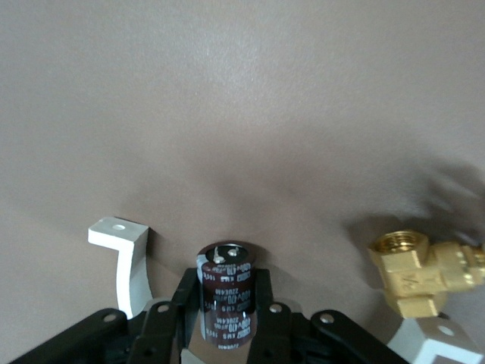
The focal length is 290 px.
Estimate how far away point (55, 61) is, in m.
0.160
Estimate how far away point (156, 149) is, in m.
0.161
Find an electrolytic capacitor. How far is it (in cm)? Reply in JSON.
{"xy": [226, 292], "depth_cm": 13.8}
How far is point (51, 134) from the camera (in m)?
0.169
